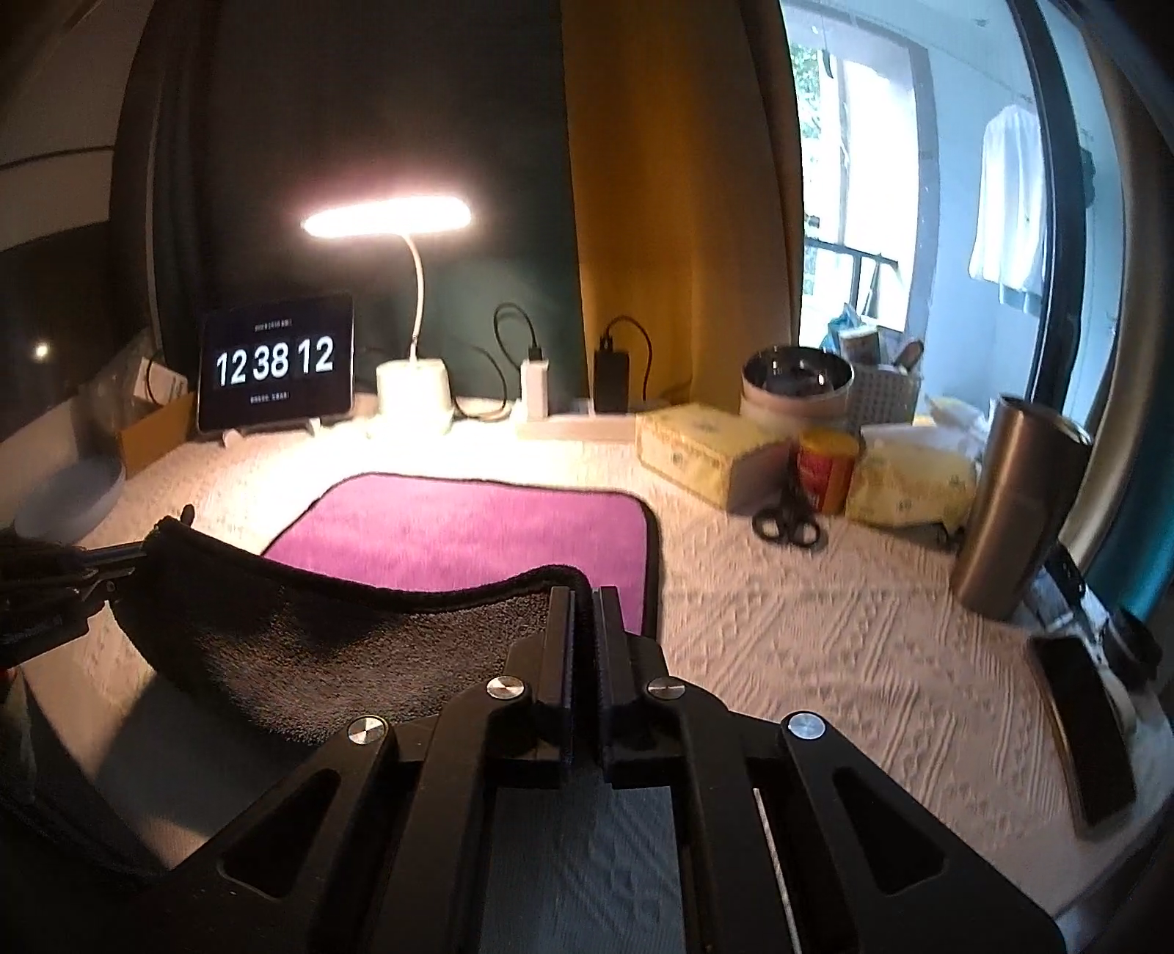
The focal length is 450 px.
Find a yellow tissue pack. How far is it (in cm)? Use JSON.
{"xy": [902, 485], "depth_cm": 30.6}
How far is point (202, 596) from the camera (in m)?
0.154
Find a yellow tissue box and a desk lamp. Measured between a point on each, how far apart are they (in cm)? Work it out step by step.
Yellow tissue box: pixel (723, 459), depth ≈ 35.4 cm
Desk lamp: pixel (413, 389), depth ≈ 51.1 cm
Offset in the image plane ≈ 33.1 cm
Depth offset = 51.1 - 35.4 = 15.7 cm
Straight-line distance = sqrt(offset in the image plane^2 + depth offset^2) = sqrt(33.1^2 + 15.7^2) = 36.6 cm
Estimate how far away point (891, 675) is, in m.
0.202
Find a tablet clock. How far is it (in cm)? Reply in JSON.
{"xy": [279, 362], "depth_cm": 50.1}
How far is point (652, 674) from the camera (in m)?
0.084
